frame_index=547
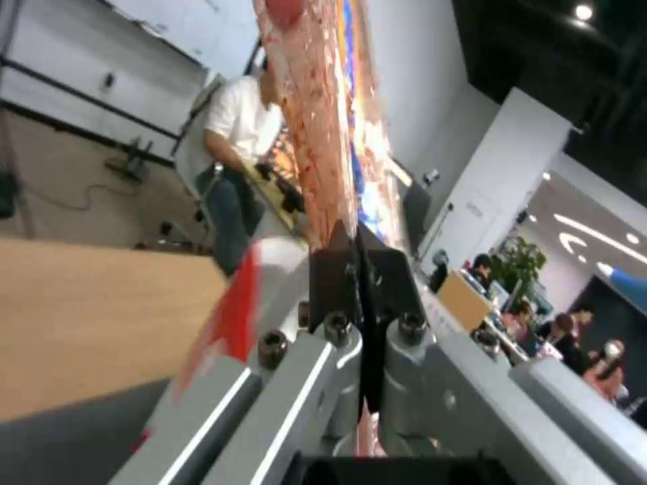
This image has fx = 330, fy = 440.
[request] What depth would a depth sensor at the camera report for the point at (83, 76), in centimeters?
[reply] ~229 cm
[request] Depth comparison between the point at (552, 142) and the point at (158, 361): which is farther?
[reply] The point at (552, 142)
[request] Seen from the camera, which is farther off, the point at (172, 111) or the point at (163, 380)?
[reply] The point at (172, 111)
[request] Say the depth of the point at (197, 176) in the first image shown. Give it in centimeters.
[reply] ~190 cm
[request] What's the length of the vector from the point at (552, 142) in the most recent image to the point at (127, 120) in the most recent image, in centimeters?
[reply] ~534 cm
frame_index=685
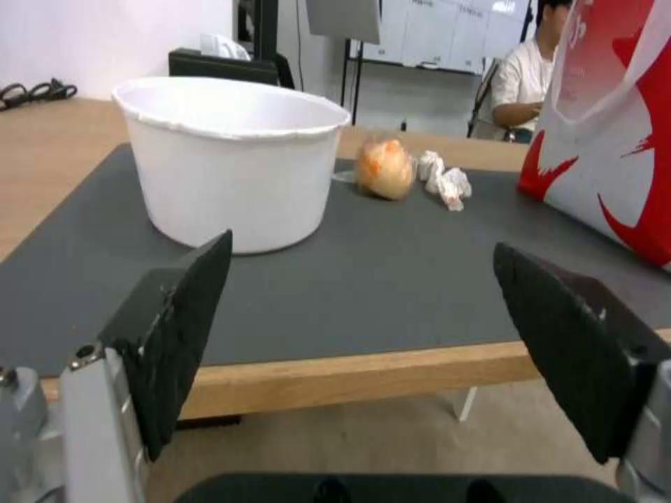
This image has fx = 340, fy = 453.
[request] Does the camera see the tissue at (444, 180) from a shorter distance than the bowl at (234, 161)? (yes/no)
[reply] No
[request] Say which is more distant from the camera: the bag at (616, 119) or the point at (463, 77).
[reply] The point at (463, 77)
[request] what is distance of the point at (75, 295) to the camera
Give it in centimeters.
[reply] ~26 cm
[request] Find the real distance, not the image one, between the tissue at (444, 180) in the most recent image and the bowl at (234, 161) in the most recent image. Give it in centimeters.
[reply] ~33 cm
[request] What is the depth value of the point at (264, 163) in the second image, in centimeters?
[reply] ~29 cm
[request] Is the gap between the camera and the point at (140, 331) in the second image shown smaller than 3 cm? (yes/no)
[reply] No
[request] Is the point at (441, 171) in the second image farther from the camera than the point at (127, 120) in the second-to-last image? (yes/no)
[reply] No
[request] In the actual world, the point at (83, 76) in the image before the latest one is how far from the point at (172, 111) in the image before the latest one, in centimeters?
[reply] ~67 cm
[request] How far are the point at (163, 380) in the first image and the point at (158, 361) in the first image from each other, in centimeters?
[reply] ~3 cm
